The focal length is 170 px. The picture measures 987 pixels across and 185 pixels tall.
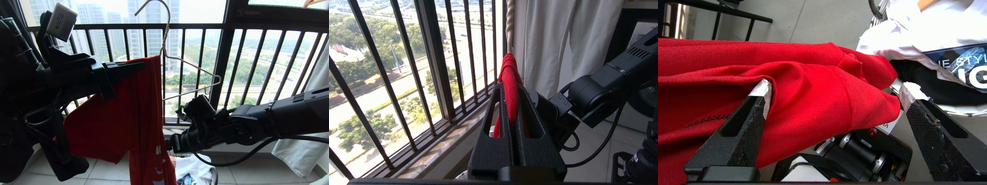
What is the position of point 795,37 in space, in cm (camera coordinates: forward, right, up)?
(101.9, -17.0, 33.4)

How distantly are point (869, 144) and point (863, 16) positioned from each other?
0.591 m

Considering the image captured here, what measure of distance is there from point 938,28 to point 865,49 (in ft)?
0.559

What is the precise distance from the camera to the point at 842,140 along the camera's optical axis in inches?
26.98

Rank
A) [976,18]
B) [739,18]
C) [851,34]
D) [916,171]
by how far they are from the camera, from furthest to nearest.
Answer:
[739,18] → [851,34] → [916,171] → [976,18]

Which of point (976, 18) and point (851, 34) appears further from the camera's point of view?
point (851, 34)

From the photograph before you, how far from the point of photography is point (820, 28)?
92.7cm

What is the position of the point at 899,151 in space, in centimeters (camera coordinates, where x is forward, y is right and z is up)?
(54.1, 24.8, -19.4)

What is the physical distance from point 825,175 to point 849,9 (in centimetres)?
77.1

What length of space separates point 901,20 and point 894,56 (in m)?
0.090

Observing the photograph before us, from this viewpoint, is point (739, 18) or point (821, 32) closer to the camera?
point (821, 32)

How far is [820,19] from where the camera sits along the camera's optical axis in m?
0.920

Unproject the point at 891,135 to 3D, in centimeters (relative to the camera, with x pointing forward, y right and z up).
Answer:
(54.6, 22.5, -14.2)

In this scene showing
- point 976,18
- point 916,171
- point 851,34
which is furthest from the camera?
point 851,34

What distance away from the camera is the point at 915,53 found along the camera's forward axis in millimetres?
406

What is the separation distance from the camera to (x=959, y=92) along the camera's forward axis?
38.2 cm

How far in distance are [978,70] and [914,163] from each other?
32.5 centimetres

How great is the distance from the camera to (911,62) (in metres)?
0.441

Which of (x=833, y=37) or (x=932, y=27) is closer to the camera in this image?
(x=932, y=27)

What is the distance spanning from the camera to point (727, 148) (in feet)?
0.218

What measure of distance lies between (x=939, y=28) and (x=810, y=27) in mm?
715

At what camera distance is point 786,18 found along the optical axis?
3.408 ft

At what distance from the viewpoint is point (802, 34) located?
3.249ft
